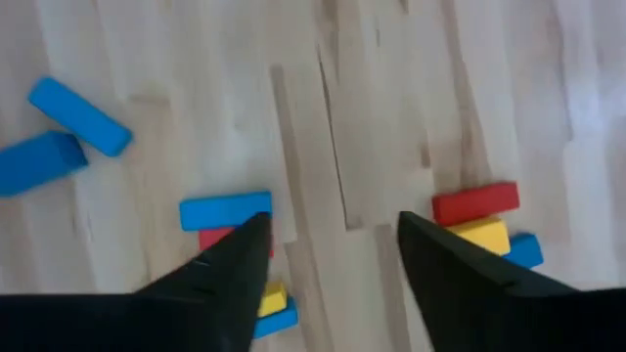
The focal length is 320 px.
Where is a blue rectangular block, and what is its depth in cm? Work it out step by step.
Location: (220, 211)
Edges: (180, 216), (271, 206)
Span in pixels = sqrt((271 - 180)**2 + (216 - 206)**2) = 92 px
Actual span ~ 7.5 cm
Distance = focal length * actual span / span in pixels = 320 * 7.5 / 92 = 26.1 cm
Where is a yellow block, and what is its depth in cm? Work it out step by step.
Location: (275, 294)
Edges: (272, 282), (272, 313)
Span in pixels = 313 - 282 = 31 px
Actual span ~ 2.7 cm
Distance = focal length * actual span / span in pixels = 320 * 2.7 / 31 = 27.9 cm
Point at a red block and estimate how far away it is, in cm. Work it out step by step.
Location: (466, 205)
Edges: (433, 212), (517, 196)
Span in pixels = sqrt((517 - 433)**2 + (212 - 196)**2) = 86 px
Actual span ~ 7.8 cm
Distance = focal length * actual span / span in pixels = 320 * 7.8 / 86 = 29.0 cm
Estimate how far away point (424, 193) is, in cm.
29.3
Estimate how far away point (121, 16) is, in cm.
26.2
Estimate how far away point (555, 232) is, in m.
0.307
